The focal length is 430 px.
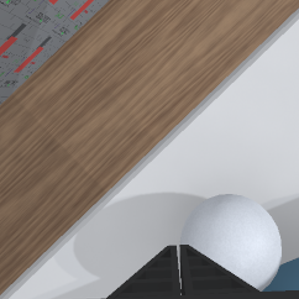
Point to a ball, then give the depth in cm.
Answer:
(236, 237), 17.0 cm

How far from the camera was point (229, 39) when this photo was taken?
1.086 m

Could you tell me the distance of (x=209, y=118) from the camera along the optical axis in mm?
205

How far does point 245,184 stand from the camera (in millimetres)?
208

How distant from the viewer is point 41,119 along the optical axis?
113.4 centimetres

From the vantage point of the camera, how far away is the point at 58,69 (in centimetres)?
111.4
